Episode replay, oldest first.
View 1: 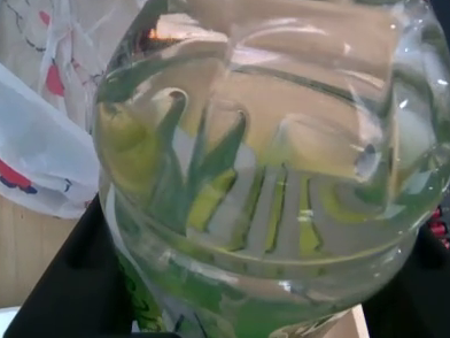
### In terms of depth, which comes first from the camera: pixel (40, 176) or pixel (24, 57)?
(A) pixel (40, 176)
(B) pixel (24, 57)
(A) pixel (40, 176)

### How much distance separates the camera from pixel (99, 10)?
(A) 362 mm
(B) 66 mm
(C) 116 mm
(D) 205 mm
(A) 362 mm

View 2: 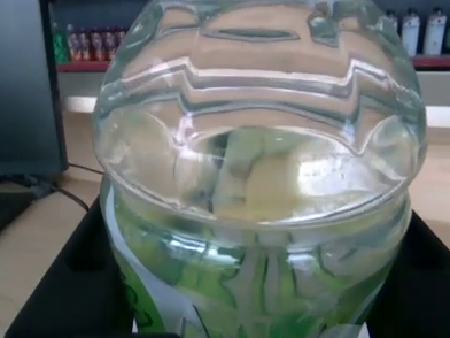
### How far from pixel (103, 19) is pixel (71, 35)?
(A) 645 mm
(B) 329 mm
(B) 329 mm

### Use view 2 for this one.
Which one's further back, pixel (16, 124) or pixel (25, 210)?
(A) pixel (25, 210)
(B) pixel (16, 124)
(A) pixel (25, 210)

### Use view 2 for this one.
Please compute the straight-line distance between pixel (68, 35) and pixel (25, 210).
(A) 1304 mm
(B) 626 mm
(A) 1304 mm

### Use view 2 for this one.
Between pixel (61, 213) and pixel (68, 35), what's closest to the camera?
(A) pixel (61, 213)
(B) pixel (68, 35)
(A) pixel (61, 213)

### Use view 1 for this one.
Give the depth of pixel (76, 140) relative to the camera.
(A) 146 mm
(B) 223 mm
(B) 223 mm

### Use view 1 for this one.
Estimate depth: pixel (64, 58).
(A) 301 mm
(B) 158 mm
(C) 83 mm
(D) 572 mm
(A) 301 mm

